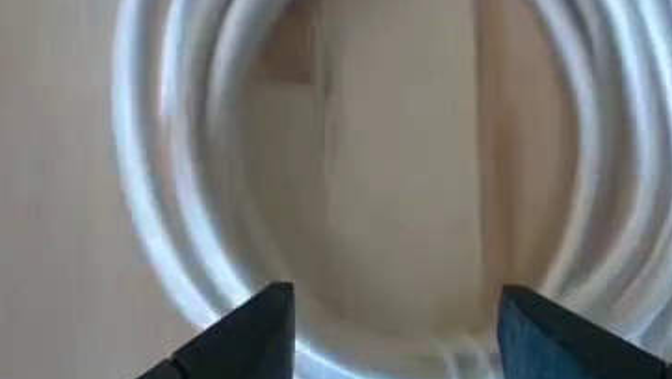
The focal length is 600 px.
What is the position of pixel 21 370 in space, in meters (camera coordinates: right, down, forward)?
(-0.066, 0.038, 0.125)

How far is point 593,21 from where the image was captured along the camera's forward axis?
16.6 centimetres

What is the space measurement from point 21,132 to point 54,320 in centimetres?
4.0

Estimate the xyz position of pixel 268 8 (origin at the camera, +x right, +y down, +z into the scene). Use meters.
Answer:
(-0.015, -0.041, 0.138)

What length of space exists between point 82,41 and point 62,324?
6.1 cm

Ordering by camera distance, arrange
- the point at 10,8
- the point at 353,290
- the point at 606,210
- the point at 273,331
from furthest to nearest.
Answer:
the point at 606,210
the point at 353,290
the point at 10,8
the point at 273,331

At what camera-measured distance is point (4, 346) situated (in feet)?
0.409

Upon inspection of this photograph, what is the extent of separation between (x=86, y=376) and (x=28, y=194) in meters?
0.041

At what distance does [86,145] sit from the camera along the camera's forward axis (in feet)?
0.432

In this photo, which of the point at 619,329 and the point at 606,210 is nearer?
the point at 619,329

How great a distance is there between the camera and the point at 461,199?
0.160m

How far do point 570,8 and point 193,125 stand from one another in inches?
4.28

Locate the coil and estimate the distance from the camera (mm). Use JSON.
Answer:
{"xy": [396, 140], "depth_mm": 155}

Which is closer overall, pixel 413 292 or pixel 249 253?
pixel 249 253

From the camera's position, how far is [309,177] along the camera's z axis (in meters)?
0.147

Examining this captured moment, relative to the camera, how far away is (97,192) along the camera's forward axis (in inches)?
5.20

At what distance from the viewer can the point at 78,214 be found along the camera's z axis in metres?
0.131

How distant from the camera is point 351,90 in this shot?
5.99 inches
